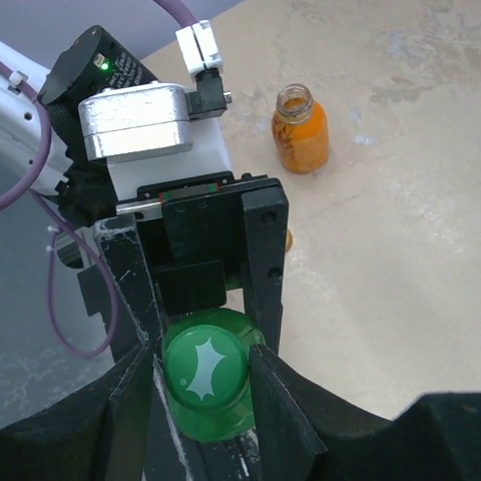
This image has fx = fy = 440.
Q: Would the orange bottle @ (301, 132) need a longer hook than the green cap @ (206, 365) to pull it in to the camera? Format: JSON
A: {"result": "yes"}
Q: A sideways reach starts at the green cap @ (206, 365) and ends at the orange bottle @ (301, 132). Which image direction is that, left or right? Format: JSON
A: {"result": "right"}
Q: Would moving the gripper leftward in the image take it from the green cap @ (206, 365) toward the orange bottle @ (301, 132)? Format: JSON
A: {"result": "no"}
